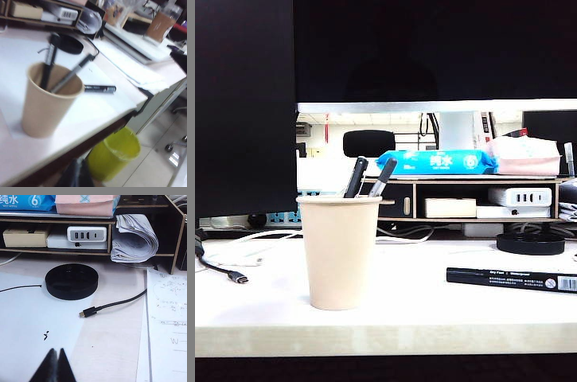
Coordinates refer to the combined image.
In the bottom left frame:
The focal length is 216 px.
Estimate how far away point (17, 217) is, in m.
0.424
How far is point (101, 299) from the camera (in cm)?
37.4
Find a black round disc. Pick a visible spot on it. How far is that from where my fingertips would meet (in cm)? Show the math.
Where the fingertips would meet: pixel (58, 351), depth: about 9.6 cm
Black round disc: pixel (71, 281), depth: about 40.0 cm
Ahead = object depth - fingertip depth = 40.0 - 9.6 = 30.4 cm
Right of the fingertips: about -0.5 cm
Down from the fingertips: about -1.1 cm
Straight-line distance = sqrt(ahead^2 + right^2 + down^2) = sqrt(30.4^2 + (-0.5)^2 + (-1.1)^2) = 30.4 cm
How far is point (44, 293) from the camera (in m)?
0.391
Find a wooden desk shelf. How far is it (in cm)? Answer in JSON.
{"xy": [66, 220], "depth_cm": 41.1}
